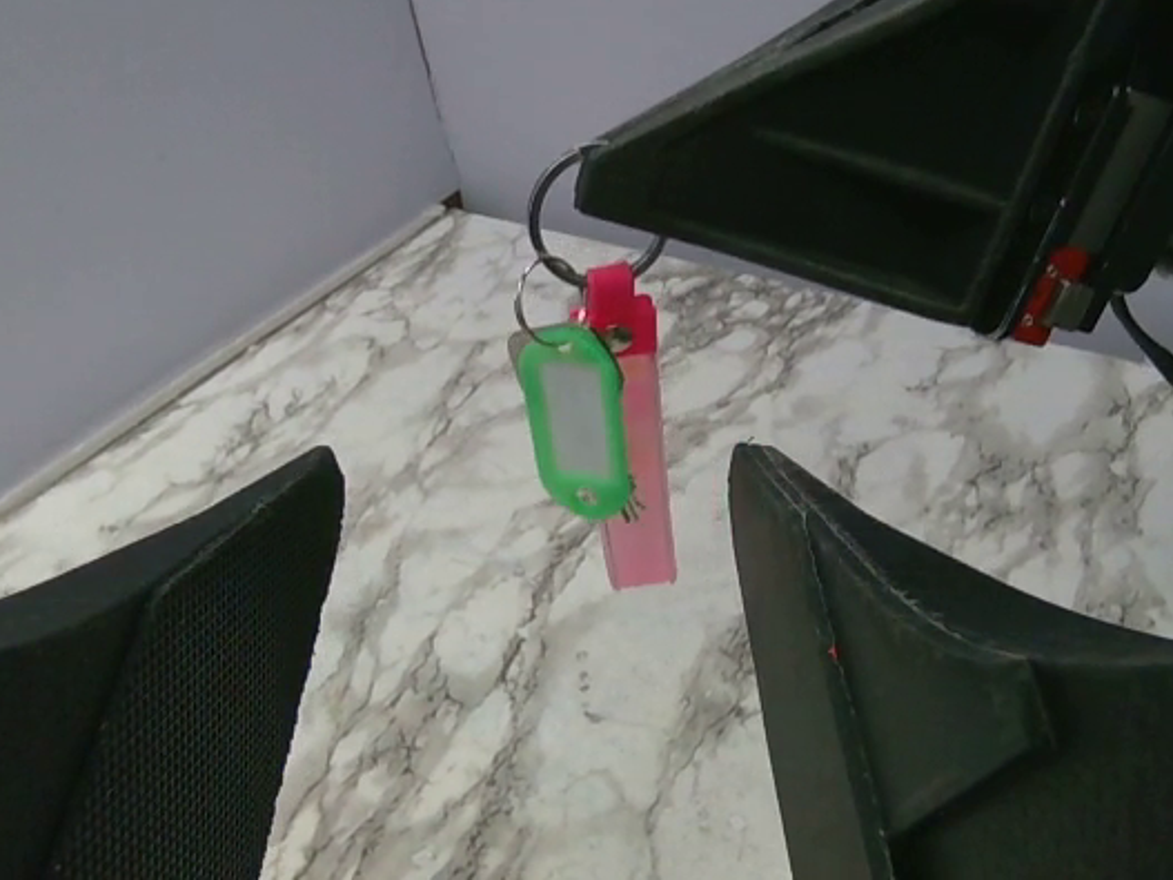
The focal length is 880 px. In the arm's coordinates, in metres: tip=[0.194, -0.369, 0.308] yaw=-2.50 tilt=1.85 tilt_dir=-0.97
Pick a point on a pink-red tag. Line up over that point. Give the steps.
Pink-red tag: at (642, 558)
Going straight down, the gripper lands: below the image
Error right in the image ≈ 0.015 m
Error up in the image ≈ 0.025 m
Image right, in the arm's axes = (cos(yaw), sin(yaw)) = (cos(-2.50), sin(-2.50)) = (-0.801, -0.598)
Image up, in the arm's axes = (-sin(yaw), cos(yaw)) = (0.598, -0.801)
Move = error right * image right + error up * image up = 0.015 * (-0.801, -0.598) + 0.025 * (0.598, -0.801) = (0.003, -0.029) m
Goal = tip + move = (0.194, -0.369) + (0.003, -0.029) = (0.197, -0.398) m
Length of the move = sqrt(0.003^2 + (-0.029)^2) = 0.029 m
Already lined up (within 0.02 m)? 0.029 >= 0.02, so no
